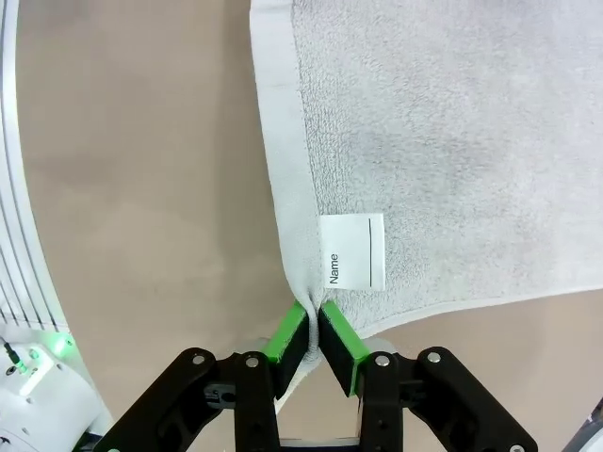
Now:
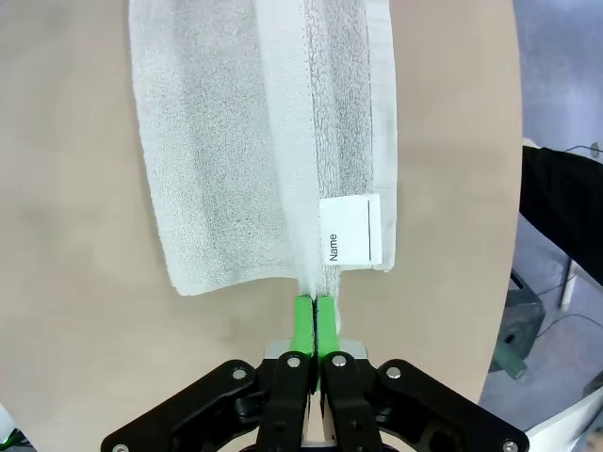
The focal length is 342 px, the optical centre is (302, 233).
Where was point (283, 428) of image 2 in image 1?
on the gripper
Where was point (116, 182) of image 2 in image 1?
[510, 180]
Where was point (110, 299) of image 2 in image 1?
[440, 311]
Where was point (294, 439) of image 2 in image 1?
on the gripper
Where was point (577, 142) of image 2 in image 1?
out of view
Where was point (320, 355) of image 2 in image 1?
on the gripper
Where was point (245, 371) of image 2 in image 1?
on the gripper
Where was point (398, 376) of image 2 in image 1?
on the gripper
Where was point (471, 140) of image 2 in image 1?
out of view
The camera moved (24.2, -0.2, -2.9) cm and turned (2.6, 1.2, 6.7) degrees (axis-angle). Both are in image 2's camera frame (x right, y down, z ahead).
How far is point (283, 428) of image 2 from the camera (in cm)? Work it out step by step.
In image 1: it moves with the camera, so can't triangulate
Depth by eye ≈ 7.8 cm
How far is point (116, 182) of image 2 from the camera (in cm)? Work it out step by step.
In image 1: (510, 180)
Lens distortion: too large to triangulate
Depth by eye ≈ 20.7 cm
